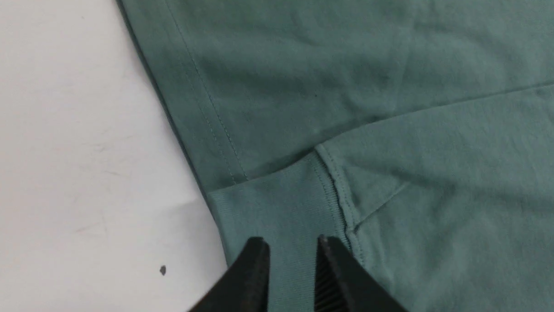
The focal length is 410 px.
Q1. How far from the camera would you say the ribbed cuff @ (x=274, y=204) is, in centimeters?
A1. Looks like 19.8 centimeters.

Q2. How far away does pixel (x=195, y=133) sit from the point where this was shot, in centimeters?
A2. About 20.5 centimeters from the camera.

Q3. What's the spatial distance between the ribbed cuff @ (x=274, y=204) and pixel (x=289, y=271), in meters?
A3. My estimate is 0.032 meters.

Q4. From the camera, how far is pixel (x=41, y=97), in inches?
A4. It's about 8.4 inches away.

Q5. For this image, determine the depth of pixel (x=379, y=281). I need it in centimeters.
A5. Looks like 18.7 centimeters.

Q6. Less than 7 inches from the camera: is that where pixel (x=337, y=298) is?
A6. yes

